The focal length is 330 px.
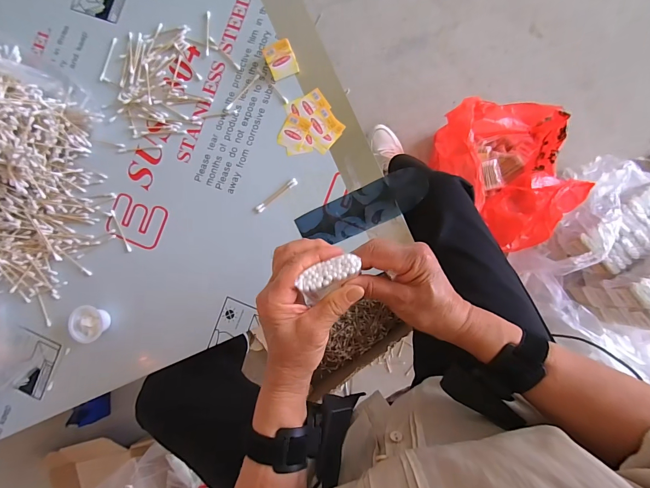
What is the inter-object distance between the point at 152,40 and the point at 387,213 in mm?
462

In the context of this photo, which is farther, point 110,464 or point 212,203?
point 110,464

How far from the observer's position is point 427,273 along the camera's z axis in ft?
0.938

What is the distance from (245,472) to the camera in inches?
11.18

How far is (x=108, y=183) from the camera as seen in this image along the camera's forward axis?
52.2 cm

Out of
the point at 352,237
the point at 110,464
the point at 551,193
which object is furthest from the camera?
the point at 110,464

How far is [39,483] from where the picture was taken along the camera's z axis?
48.85 inches

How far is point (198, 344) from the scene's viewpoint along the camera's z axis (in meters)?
0.496

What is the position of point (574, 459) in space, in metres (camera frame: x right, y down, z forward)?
(0.149, 0.129, 0.196)

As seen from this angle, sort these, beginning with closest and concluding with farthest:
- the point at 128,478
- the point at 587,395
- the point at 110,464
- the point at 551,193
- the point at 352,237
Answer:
1. the point at 587,395
2. the point at 352,237
3. the point at 551,193
4. the point at 128,478
5. the point at 110,464

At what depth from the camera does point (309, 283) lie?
10.89 inches

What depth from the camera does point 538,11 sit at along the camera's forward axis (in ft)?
2.955

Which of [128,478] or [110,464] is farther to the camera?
[110,464]

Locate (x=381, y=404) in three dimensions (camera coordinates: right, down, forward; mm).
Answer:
(66, 190, 387)

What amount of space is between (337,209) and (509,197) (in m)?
0.510

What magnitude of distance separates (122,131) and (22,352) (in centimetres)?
38.5

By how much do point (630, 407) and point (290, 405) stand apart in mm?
259

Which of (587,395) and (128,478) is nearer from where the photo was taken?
(587,395)

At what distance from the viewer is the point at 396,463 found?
0.787ft

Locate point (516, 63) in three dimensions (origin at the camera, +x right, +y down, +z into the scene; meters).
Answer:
(0.530, -0.500, 0.910)

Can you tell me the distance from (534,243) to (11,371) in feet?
3.168

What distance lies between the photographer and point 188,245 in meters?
0.509

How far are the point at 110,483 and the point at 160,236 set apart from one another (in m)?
0.779
